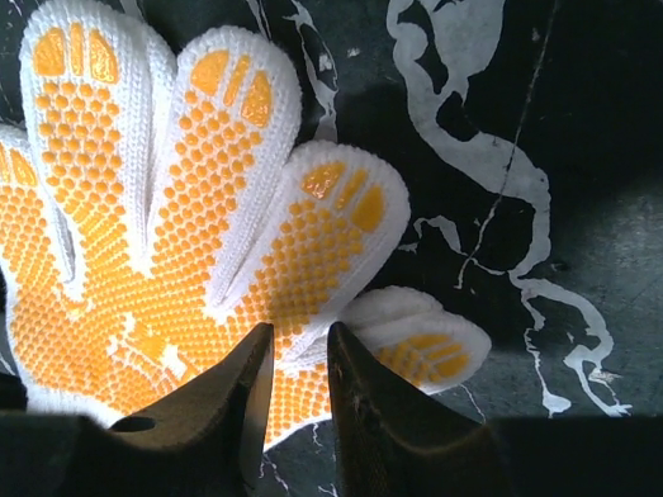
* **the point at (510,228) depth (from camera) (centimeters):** 11
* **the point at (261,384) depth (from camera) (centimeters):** 9
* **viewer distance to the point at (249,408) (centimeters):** 8
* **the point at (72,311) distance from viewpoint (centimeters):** 19
